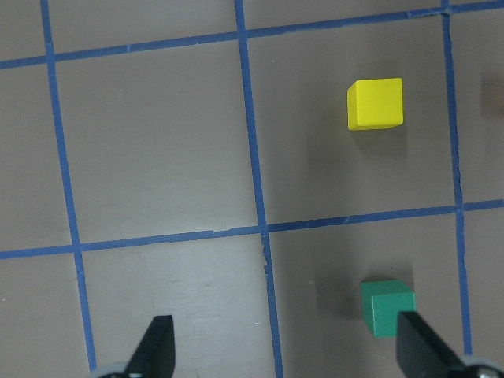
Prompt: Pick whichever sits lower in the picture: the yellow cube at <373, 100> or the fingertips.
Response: The fingertips

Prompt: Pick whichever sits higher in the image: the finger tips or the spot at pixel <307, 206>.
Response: The spot at pixel <307, 206>

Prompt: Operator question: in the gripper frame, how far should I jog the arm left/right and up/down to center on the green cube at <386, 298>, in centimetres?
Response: Right 13.3 centimetres and down 9.1 centimetres

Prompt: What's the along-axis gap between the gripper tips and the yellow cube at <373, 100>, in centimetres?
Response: 25.0 centimetres

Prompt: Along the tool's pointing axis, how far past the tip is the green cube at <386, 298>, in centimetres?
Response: 24.0 centimetres

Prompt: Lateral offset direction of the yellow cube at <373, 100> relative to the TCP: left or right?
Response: Right

